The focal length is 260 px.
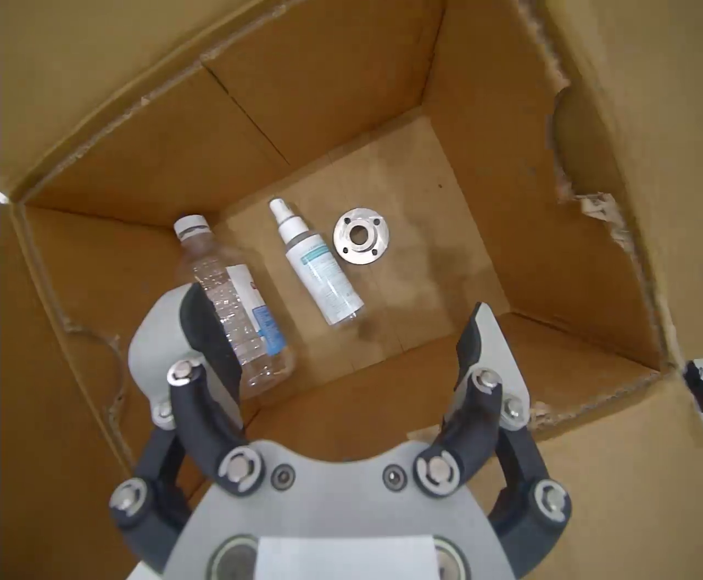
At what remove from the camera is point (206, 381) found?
7.8 cm

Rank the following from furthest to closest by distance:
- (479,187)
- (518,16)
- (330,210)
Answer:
(330,210) > (479,187) > (518,16)

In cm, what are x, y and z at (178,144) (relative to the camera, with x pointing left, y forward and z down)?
(11.5, 17.8, -10.3)

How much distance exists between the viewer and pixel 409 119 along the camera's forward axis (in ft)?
0.86

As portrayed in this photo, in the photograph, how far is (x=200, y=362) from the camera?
3.15 inches

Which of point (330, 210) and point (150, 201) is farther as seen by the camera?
point (330, 210)

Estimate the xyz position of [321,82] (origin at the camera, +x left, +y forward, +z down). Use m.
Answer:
(0.015, 0.185, -0.152)

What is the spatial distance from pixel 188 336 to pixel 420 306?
0.23m

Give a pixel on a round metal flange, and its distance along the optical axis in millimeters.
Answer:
(361,234), 268 millimeters

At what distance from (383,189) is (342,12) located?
0.14 metres

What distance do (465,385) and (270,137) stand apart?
228mm

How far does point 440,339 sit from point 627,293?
0.529ft

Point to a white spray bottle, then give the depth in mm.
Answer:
(316, 265), 242 mm

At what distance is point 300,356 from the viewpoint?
0.955ft

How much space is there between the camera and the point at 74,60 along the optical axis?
11.1 cm

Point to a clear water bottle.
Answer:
(233, 308)

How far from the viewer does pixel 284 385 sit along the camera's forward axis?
0.959ft

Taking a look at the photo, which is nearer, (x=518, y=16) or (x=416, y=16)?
(x=518, y=16)

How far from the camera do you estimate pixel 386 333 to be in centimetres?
27.9

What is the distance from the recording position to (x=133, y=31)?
11.2 cm
